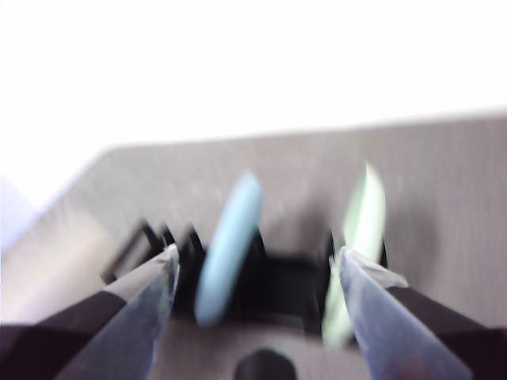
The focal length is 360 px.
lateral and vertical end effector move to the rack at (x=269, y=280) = right: 1.6 centimetres, down: 25.1 centimetres
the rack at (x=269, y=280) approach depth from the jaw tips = 33.5 centimetres
